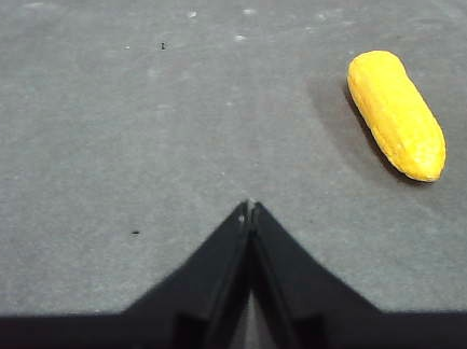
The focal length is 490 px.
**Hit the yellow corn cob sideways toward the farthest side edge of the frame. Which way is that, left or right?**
left

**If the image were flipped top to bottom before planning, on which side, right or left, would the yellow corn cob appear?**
right

